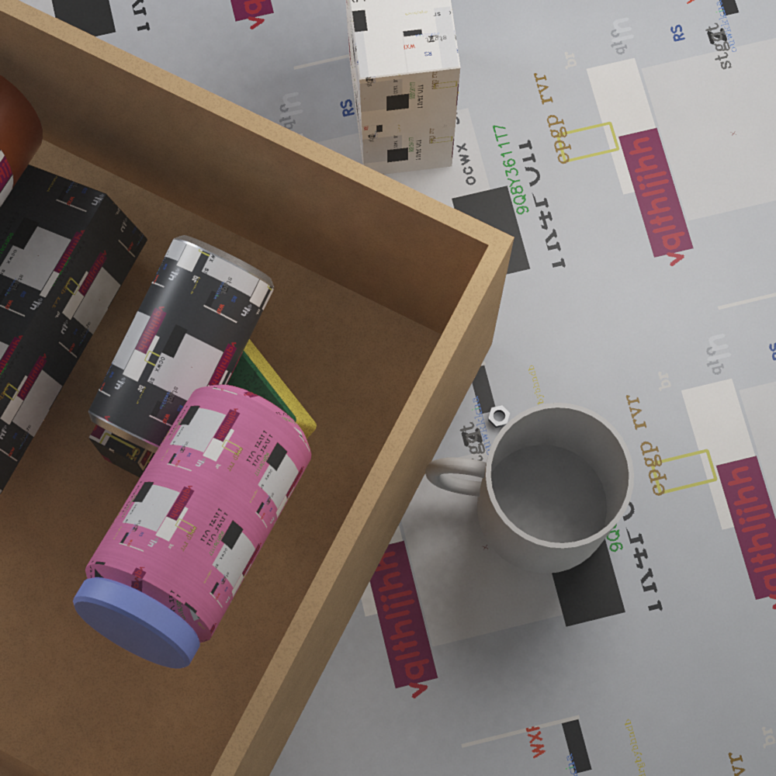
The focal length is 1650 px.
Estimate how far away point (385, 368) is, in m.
1.12
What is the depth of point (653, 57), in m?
1.18
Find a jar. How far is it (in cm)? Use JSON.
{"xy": [193, 525], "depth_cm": 86.8}
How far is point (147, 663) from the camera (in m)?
1.08
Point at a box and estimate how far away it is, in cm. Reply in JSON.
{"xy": [404, 82], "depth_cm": 101.8}
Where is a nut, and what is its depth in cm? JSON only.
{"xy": [498, 410], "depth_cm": 111.5}
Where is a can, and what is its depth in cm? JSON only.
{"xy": [180, 340], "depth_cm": 94.4}
